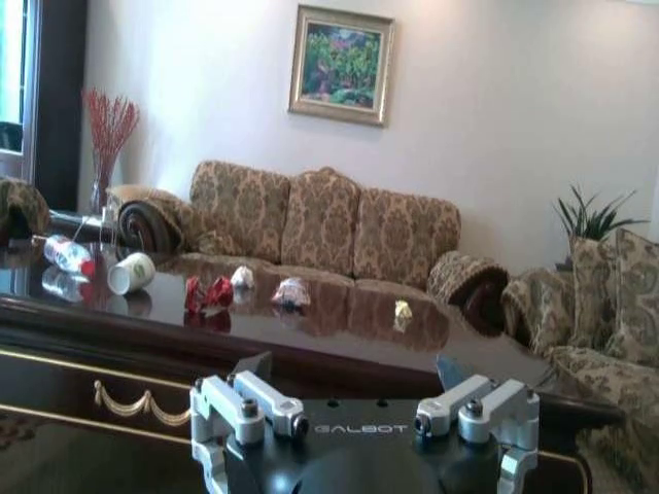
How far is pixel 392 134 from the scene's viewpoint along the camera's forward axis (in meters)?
2.895

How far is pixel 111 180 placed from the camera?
3013 millimetres

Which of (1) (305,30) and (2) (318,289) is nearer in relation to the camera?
(2) (318,289)

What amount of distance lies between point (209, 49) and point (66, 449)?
2.551 meters

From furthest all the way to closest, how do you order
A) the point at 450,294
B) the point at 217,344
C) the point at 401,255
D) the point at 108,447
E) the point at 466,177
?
the point at 466,177, the point at 401,255, the point at 450,294, the point at 108,447, the point at 217,344

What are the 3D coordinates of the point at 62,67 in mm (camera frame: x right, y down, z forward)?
(-2273, -1156, 2767)

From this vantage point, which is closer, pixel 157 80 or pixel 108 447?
pixel 108 447

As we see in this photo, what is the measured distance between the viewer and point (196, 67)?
9.681 feet

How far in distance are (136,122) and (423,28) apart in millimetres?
2608

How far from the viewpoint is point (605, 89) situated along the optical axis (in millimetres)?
2786

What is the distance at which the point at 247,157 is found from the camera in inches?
116.81

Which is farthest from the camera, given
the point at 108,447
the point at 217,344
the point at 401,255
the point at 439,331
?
the point at 401,255

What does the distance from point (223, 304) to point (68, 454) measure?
884mm

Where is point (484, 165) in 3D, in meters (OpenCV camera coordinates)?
(1.282, -0.559, 2.860)

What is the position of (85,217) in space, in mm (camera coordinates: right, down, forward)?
(-1640, -171, 2185)

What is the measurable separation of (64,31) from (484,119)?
140.19 inches

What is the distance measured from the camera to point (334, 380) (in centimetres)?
72.6

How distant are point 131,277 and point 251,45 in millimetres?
2505

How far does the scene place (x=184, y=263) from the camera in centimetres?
142.3

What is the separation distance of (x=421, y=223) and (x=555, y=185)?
1265 millimetres

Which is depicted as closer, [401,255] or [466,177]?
[401,255]

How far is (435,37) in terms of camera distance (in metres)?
2.839

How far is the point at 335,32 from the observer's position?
2868 millimetres
